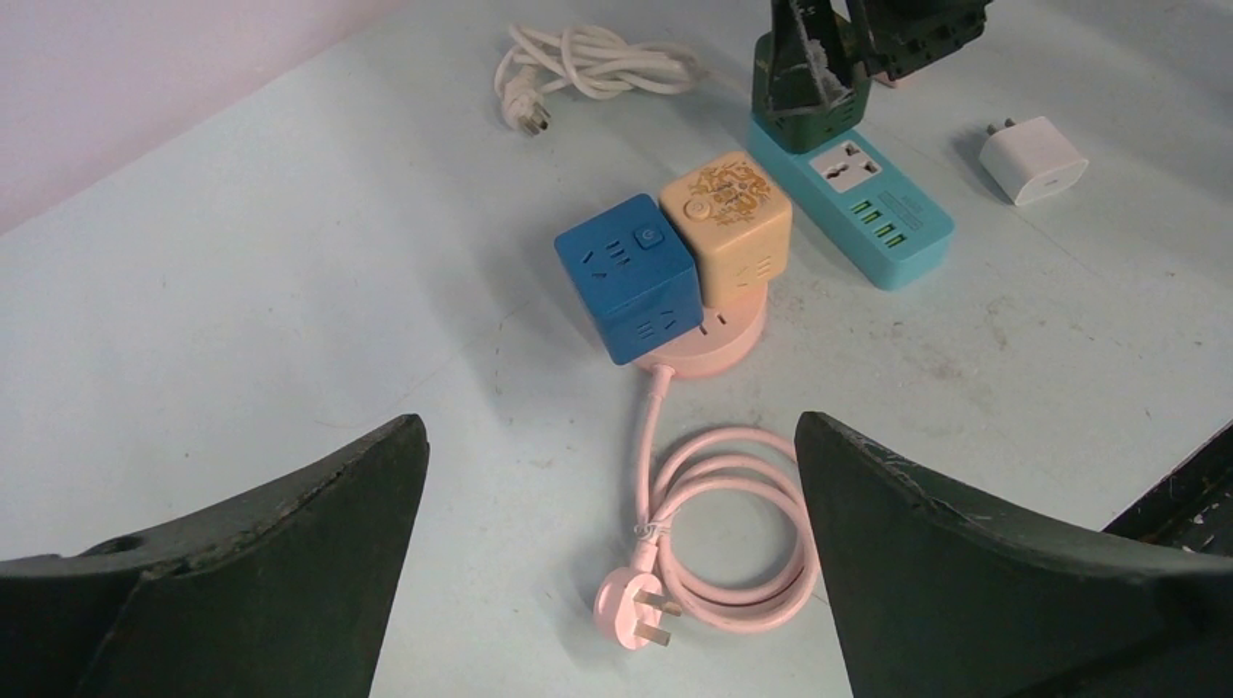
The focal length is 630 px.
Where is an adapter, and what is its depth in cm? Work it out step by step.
Position in the image: (726, 207)
Edges: (703, 166), (763, 285)
Size in pixels = √((763 − 703)² + (285 − 166)²) = 133 px
True size ≈ 7.4 cm
Distance = focal length × true size ÷ size in pixels = 630 × 7.4 ÷ 133 = 35.1 cm
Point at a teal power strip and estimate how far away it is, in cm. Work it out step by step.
Position in the image: (871, 210)
Edges: (814, 222), (881, 155)
Size in pixels = √((881 − 814)² + (222 − 155)²) = 95 px
True size ≈ 5.7 cm
Distance = focal length × true size ÷ size in pixels = 630 × 5.7 ÷ 95 = 37.8 cm
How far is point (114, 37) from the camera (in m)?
0.52
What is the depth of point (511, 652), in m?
0.33
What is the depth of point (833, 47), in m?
0.34
